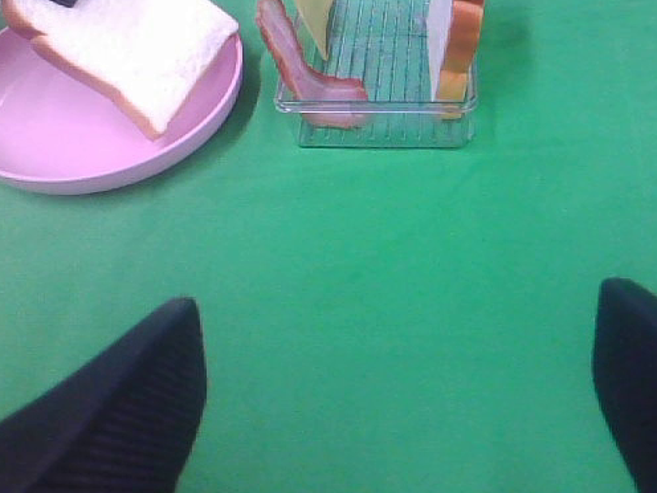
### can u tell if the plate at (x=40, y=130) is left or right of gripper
Left

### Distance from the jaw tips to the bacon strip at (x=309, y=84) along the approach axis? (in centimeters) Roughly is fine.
36 cm

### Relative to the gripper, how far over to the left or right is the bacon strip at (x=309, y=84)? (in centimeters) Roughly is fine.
Left: 5 cm

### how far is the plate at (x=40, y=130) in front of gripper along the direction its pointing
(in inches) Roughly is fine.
15 in

